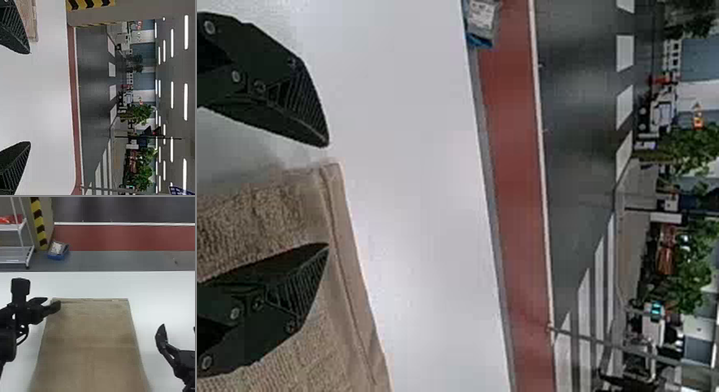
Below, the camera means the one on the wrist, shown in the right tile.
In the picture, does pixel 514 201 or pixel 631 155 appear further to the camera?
pixel 631 155

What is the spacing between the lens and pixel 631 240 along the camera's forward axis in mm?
8375

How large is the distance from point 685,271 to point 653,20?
728.0 cm

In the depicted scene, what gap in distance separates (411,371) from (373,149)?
205 millimetres

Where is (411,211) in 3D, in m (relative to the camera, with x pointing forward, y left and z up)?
(0.307, 0.040, -0.013)

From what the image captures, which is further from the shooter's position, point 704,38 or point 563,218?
point 704,38

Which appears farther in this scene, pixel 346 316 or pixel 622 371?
pixel 622 371

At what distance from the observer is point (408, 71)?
29.1 cm

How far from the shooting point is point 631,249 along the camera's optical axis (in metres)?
8.466

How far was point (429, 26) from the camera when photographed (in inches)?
12.13

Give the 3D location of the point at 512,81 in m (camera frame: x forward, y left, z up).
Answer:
(2.378, -0.368, 0.775)

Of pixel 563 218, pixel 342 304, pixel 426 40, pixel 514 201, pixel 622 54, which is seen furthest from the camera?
pixel 622 54

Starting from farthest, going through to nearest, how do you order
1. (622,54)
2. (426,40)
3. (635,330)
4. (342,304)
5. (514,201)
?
1. (635,330)
2. (622,54)
3. (514,201)
4. (426,40)
5. (342,304)

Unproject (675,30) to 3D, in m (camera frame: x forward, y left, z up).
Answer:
(12.428, -7.689, 5.855)

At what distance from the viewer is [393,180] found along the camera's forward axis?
0.287 meters

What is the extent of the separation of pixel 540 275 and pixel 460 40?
116.90 inches

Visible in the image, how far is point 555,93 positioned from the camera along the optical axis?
3153 millimetres

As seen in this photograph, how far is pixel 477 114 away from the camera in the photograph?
2.020 metres

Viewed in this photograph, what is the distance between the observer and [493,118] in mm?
2161

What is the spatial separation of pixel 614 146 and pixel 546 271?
11.713ft

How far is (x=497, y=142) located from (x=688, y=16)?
1375.2cm

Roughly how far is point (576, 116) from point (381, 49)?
12.797 ft

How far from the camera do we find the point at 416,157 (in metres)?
0.308
